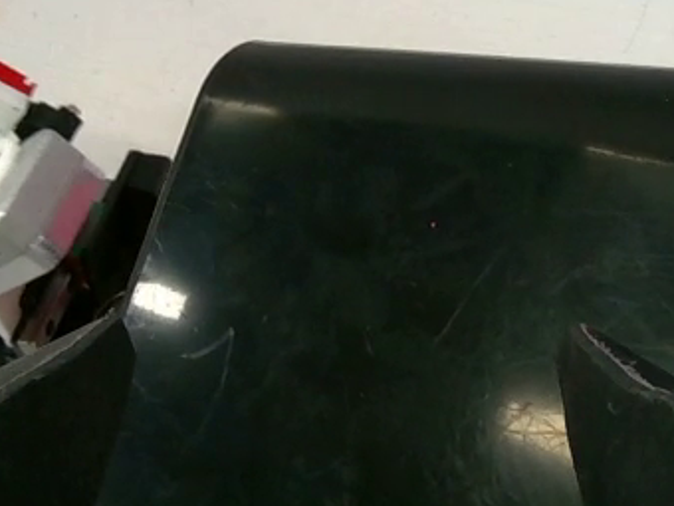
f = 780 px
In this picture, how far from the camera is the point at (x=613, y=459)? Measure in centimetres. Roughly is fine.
12 centimetres
